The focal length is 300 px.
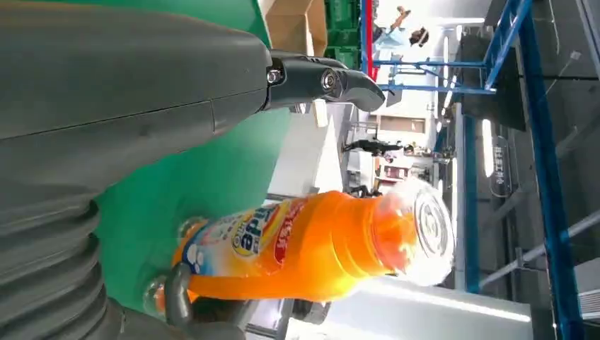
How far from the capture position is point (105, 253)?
40.0cm

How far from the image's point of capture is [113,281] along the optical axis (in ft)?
1.37

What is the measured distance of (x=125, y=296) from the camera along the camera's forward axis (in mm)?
439
